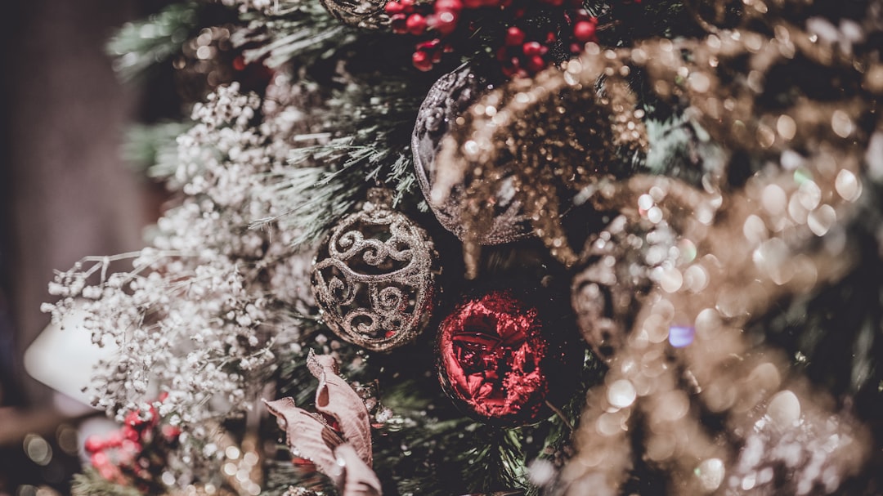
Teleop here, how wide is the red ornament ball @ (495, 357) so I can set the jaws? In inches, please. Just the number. 2.9
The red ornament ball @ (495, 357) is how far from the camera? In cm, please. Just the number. 36.6
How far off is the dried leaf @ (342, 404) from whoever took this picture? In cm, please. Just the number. 34.1
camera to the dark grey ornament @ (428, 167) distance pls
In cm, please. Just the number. 34.7
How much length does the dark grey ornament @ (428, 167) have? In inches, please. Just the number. 3.5
